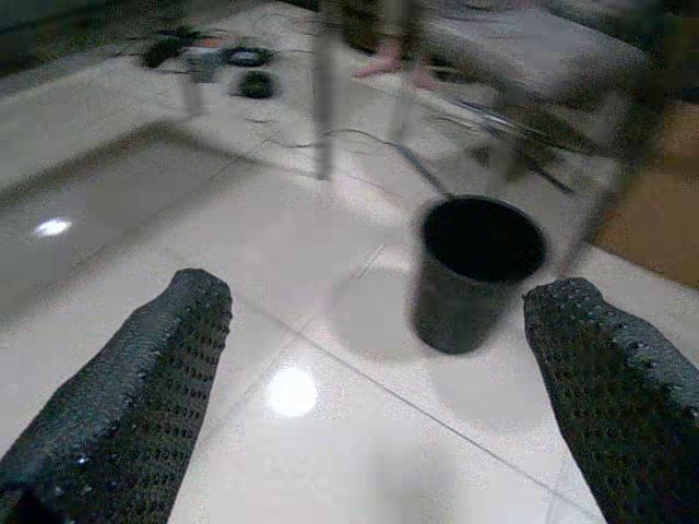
**Would you say the spot at pixel (455,453) or the spot at pixel (553,301) is farther from the camera? Answer in a sentence.**
The spot at pixel (455,453) is the farther one.

**At what distance from the camera does the spot at pixel (494,205) appear (cm)? Roughly is fine. Tell me briefly.**
Looks like 86 cm.

**Let me know whether the spot at pixel (613,74) is farther from the camera than 70 cm.**
Yes.

**I want the depth gap: how far behind the spot at pixel (169,318) is the spot at pixel (253,400) (cm)? Roughly is fine. Tell me briefly.**
78 cm behind.

**What's the camera's distance to the spot at pixel (677,464) (cm)? Roughly is fine. Answer in a sentence.**
I'd say 6 cm.

**Find the real distance, not the image one, between the spot at pixel (494,205) and the spot at pixel (455,453). Use cm. Roughly is fine. Answer in a sentence.**
I'd say 47 cm.

**What is the direct line distance between the spot at pixel (253,400) and the spot at pixel (553,301) (cm)? Roughly is fine. Tell me briefly.**
roughly 84 cm

**Next, the distance between the spot at pixel (613,74) and the spot at pixel (677,464). Use cm. Roughly is fine. Tell me briefly.**
Looks like 119 cm.

